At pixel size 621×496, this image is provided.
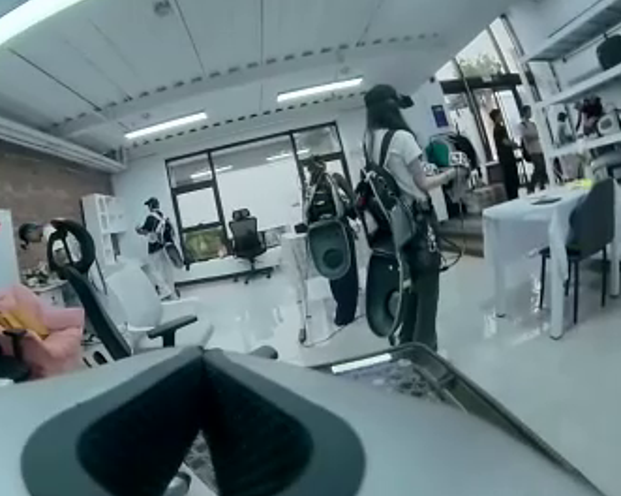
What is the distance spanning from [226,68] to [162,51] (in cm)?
80.9

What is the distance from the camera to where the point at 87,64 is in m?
1.593

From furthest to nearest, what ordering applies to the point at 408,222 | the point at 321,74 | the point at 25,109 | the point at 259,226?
the point at 259,226 > the point at 321,74 > the point at 25,109 > the point at 408,222

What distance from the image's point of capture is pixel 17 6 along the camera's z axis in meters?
0.558

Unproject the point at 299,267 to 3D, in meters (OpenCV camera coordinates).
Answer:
(-0.090, 0.165, 2.429)

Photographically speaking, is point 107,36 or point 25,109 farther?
point 25,109

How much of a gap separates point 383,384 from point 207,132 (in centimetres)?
383.0

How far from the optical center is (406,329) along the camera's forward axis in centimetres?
152.7

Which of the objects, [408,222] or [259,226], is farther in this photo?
[259,226]

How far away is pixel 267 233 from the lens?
3.919m

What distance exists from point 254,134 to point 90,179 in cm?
253.3

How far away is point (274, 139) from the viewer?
3.822 meters

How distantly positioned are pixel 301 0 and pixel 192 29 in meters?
0.952

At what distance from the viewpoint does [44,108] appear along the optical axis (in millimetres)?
1843

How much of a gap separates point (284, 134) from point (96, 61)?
265.0cm

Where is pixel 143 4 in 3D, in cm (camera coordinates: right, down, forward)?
(-102.4, -169.2, 127.8)

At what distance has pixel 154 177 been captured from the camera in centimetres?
344.0

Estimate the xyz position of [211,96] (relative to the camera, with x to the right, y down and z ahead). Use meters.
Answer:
(-1.120, -1.845, 2.984)

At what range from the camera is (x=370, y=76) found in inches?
140.45

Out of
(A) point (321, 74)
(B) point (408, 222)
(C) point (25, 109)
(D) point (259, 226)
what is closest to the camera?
(B) point (408, 222)

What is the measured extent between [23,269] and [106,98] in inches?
82.51

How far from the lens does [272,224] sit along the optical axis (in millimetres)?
3924

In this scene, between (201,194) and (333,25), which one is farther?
(201,194)
